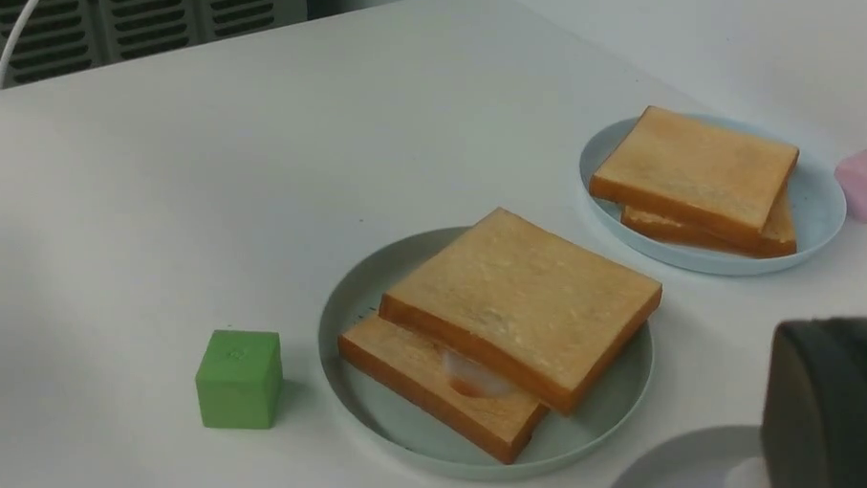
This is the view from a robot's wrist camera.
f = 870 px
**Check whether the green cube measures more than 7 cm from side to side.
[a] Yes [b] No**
[b]

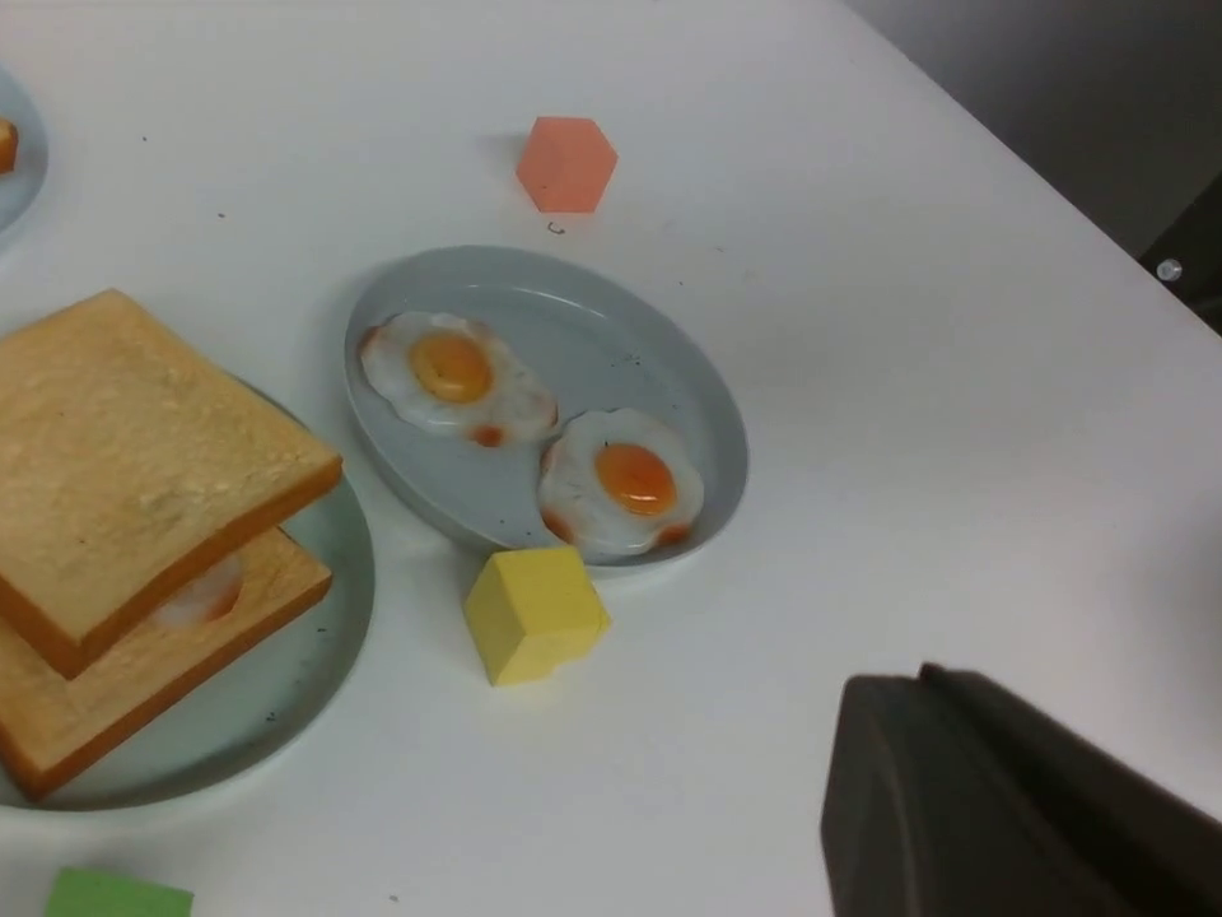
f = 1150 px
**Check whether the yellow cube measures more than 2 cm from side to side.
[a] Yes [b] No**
[a]

